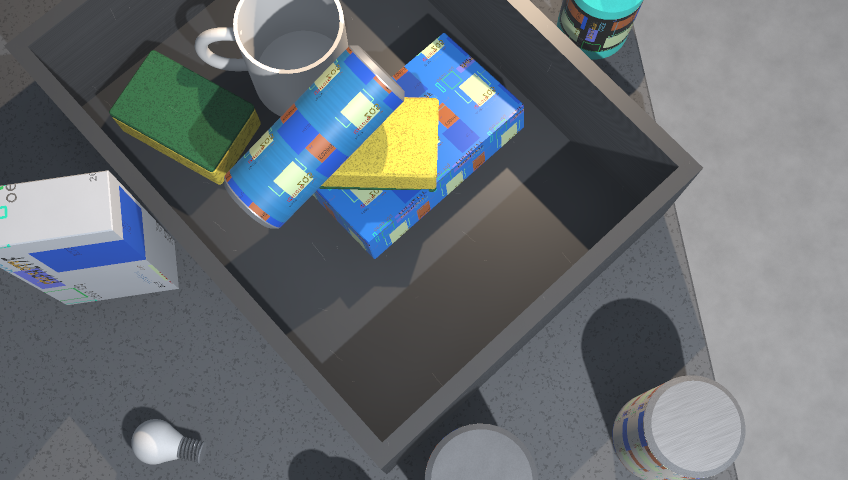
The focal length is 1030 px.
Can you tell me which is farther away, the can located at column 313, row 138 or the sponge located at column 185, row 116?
The sponge
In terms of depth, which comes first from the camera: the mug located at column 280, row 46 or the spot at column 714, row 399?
The spot at column 714, row 399
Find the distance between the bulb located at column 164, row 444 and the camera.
75.1 centimetres
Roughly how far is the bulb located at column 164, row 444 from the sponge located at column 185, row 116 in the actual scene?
25.1 centimetres
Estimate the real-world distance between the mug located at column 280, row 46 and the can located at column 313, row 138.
19.3 centimetres
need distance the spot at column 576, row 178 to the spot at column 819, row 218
100.3 centimetres
